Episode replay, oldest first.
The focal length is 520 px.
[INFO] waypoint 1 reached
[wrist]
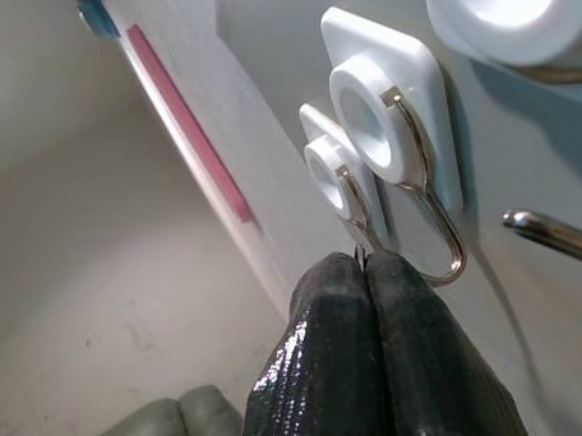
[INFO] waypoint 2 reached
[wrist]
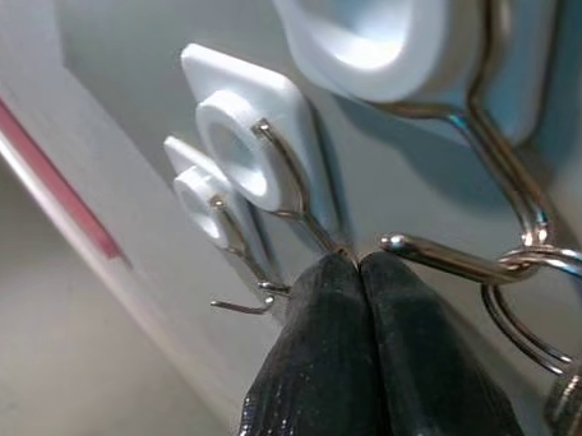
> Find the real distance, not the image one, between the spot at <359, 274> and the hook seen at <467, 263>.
0.031 m
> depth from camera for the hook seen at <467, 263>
0.066 m
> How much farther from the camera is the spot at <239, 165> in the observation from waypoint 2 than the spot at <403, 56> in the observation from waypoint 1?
0.030 m
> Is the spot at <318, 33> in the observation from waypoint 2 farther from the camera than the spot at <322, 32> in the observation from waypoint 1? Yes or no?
no
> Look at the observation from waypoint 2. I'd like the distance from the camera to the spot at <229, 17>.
0.104 m
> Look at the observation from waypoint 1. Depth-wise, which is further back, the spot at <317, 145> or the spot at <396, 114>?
the spot at <317, 145>
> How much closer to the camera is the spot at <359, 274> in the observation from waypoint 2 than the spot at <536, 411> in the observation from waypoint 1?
0.040 m
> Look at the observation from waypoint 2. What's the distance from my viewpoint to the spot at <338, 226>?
0.122 m
